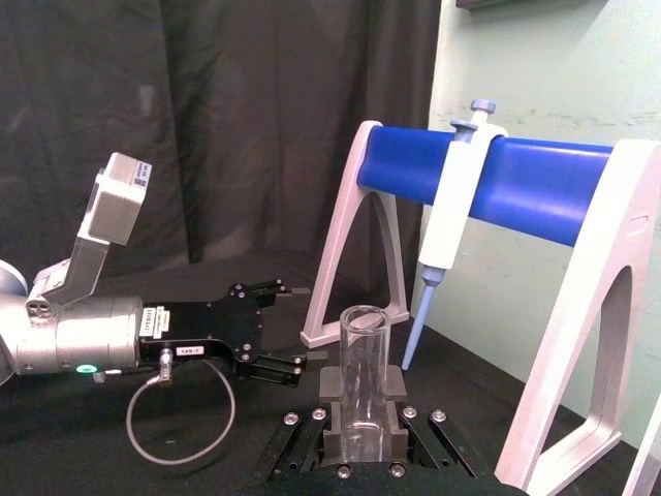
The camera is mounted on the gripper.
Identify the one closer to the camera: the test tube seen at (x=362, y=362) or the point at (x=226, y=197). The test tube seen at (x=362, y=362)
Identify the one closer to the camera: the point at (x=228, y=301) or the point at (x=514, y=82). The point at (x=228, y=301)
Identify the one closer to the camera: the point at (x=525, y=142) or the point at (x=248, y=185). The point at (x=525, y=142)
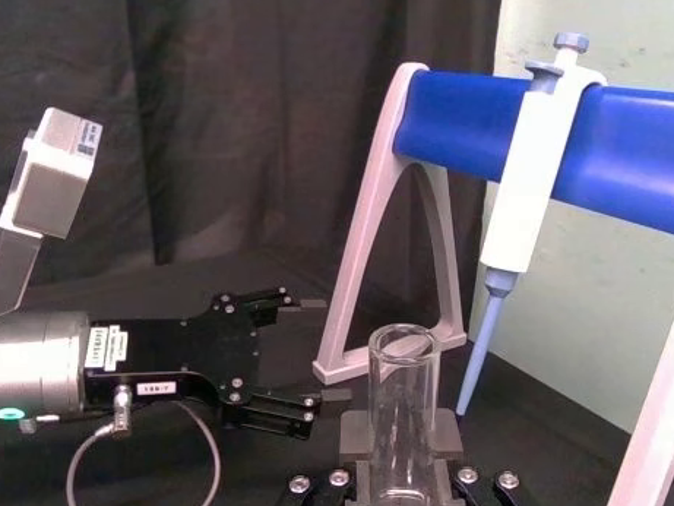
Identify the one closer to the camera: the point at (x=66, y=416) or the point at (x=508, y=106). The point at (x=66, y=416)
Identify the one closer to the camera: the point at (x=59, y=459) or the point at (x=31, y=287). The point at (x=59, y=459)
Identify the one closer to the camera: the point at (x=386, y=161) or the point at (x=603, y=341). The point at (x=386, y=161)
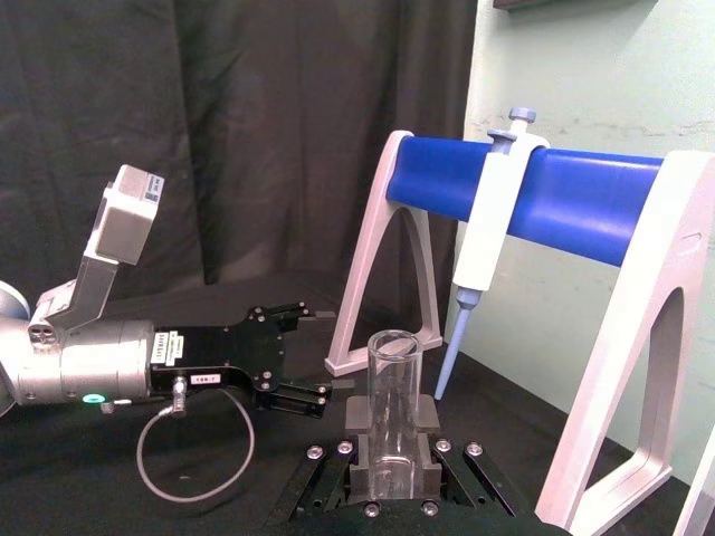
Identify the one closer to the camera: the point at (x=313, y=423) or the point at (x=56, y=145). The point at (x=313, y=423)
Identify the one closer to the camera: the point at (x=256, y=357) or the point at (x=56, y=325). The point at (x=56, y=325)
Identify the one closer to the camera: the point at (x=420, y=26) or the point at (x=646, y=107). The point at (x=646, y=107)
